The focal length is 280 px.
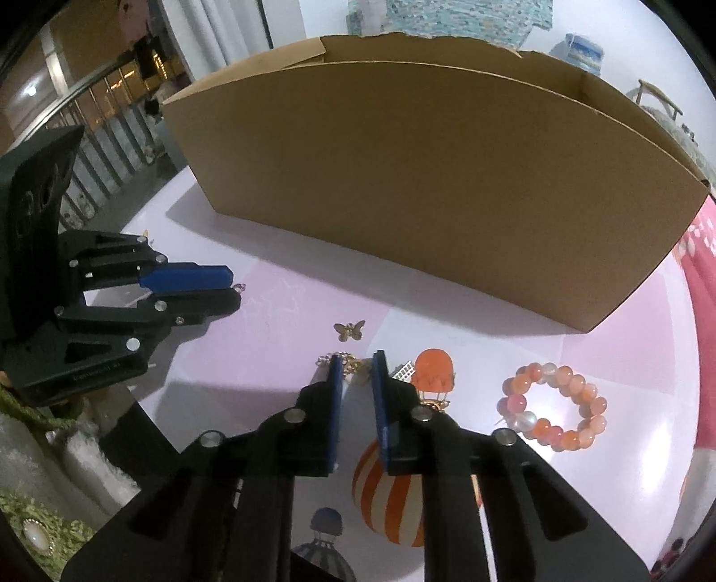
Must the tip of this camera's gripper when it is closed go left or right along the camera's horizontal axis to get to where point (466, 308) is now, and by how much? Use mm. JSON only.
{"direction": "right", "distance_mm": 59}

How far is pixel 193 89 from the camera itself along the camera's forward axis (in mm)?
139

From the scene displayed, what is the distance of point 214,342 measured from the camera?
0.497 feet

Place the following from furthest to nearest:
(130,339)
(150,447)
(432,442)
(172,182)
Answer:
1. (172,182)
2. (150,447)
3. (130,339)
4. (432,442)

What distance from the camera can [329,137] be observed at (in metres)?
0.10

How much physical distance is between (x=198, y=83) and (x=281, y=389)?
0.23m

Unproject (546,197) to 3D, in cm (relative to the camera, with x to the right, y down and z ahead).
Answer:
(6.9, -3.6, 7.7)

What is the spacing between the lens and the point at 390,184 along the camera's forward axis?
0.366 ft

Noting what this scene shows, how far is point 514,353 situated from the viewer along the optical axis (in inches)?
4.84

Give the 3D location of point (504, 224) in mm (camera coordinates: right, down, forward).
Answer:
(61, -30, 98)

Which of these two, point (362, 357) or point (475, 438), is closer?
point (475, 438)

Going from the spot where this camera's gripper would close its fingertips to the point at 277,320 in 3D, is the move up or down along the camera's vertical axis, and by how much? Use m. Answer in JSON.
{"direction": "up", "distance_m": 0.023}

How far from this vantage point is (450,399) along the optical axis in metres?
0.12

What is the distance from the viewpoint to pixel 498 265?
11.9cm

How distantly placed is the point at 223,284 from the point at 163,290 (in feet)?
0.13

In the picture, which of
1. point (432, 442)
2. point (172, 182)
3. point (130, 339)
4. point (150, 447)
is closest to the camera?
point (432, 442)

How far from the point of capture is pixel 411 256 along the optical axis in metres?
0.15

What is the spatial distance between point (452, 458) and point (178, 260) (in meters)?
0.23

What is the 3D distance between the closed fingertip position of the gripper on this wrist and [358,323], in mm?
27

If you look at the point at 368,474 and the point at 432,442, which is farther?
the point at 368,474

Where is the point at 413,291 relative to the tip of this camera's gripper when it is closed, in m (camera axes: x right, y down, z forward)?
(0.031, -0.039, 0.021)

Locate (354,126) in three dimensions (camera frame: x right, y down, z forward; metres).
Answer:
(0.000, -0.066, 0.092)

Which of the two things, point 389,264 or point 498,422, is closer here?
point 498,422

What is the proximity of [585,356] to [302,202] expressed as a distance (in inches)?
7.36

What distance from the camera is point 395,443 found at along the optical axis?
6.9 cm

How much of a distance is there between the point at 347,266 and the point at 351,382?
0.232 ft

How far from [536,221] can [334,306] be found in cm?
11.0
